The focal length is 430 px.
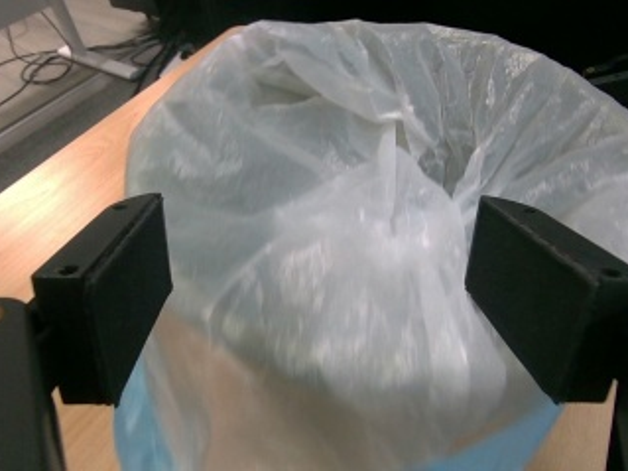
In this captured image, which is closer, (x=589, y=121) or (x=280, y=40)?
(x=589, y=121)

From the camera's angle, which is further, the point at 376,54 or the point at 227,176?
the point at 376,54

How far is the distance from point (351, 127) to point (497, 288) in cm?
13.6

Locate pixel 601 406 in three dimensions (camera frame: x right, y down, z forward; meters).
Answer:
(0.198, 0.118, 0.302)

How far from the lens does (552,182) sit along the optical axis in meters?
0.179

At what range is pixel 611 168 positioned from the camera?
0.173 m

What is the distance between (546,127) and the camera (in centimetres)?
19.2

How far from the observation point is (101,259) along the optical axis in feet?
0.256

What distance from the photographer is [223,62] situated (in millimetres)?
211

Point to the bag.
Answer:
(390, 243)

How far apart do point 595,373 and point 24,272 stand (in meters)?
0.449

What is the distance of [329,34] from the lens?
22.6 centimetres

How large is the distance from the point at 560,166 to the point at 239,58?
0.514ft

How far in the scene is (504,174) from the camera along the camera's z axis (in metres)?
0.190

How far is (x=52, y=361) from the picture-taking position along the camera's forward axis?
0.240 ft

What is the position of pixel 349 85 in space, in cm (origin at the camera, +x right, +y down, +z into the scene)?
(1.8, -7.7, 22.0)

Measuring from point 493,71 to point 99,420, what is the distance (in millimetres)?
339

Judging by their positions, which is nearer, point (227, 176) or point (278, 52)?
point (227, 176)
